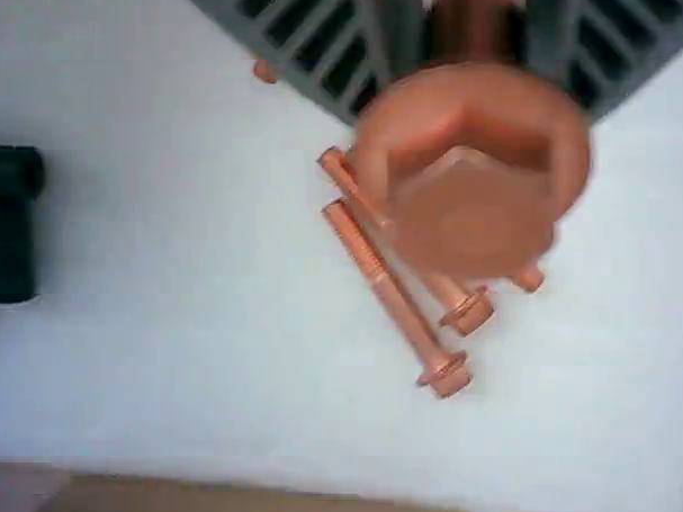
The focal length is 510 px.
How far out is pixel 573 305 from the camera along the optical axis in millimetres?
339

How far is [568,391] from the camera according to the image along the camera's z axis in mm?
327

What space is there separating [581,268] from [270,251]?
207mm

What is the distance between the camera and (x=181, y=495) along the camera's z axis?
29.0 cm

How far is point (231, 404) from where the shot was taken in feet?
1.01

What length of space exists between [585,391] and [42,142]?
0.39m

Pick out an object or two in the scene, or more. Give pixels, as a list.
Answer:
- held bolt [469, 174]

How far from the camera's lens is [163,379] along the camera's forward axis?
30.8 centimetres

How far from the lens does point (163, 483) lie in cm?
29.1

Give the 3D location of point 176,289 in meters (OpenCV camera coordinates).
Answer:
(-0.104, 0.021, 0.321)

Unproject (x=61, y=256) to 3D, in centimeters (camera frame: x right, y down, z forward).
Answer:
(-17.7, 0.0, 32.1)

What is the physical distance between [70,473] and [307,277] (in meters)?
0.18

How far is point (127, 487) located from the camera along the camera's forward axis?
289 millimetres

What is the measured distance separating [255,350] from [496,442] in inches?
6.27

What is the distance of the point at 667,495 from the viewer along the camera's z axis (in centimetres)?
31.5
